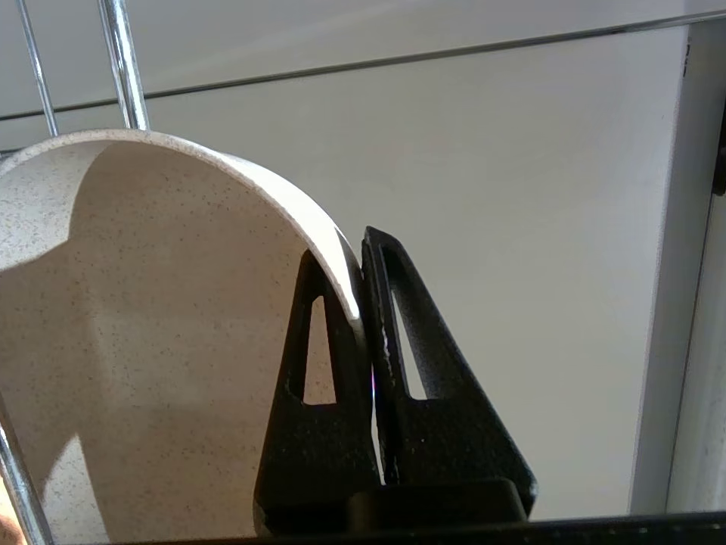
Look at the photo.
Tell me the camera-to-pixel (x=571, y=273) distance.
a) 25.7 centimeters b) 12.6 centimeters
a)
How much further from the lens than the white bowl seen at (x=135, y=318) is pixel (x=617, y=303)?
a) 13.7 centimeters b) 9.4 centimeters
b)
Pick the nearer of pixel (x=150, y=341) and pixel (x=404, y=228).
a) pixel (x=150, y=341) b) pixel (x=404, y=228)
a)
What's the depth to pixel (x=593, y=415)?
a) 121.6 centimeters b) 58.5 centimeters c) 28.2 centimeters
c)
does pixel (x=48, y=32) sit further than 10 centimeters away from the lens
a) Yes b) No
a)
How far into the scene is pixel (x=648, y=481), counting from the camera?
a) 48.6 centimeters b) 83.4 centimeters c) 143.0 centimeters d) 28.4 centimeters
d)
